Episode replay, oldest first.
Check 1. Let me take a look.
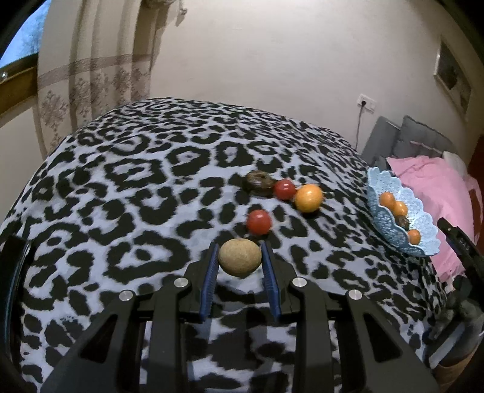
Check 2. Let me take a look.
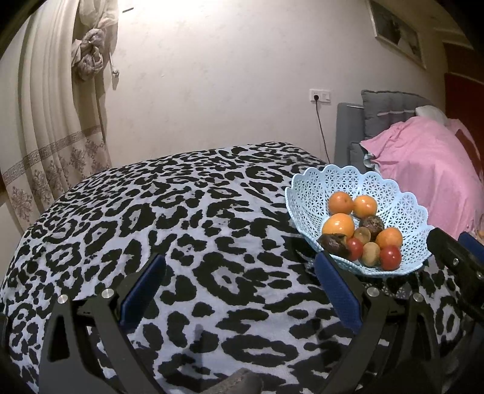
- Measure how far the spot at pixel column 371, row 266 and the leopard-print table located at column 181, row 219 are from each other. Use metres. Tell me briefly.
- Roughly 0.264m in a straight line.
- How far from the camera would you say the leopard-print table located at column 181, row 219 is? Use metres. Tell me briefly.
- I'd say 0.271m.
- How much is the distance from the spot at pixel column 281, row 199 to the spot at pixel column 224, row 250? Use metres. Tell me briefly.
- It's about 0.136m.
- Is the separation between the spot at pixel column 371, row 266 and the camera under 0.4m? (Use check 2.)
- yes
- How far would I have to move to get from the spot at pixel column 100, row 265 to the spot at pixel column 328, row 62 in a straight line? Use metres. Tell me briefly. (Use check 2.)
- About 1.580m, straight-line.
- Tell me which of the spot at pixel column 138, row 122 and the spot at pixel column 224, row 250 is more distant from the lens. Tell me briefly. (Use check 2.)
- That's the spot at pixel column 138, row 122.
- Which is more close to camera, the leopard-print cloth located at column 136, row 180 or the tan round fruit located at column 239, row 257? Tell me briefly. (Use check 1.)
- The tan round fruit, I think.
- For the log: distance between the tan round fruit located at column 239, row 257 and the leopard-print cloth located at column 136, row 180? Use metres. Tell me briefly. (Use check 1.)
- About 0.185m, straight-line.
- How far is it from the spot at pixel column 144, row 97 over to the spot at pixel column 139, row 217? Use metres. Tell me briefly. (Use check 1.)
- It's about 1.206m.
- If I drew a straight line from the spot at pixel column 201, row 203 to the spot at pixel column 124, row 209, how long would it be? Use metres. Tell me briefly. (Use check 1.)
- ~0.094m
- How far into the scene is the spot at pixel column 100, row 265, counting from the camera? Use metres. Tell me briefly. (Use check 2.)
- 0.189m or so.
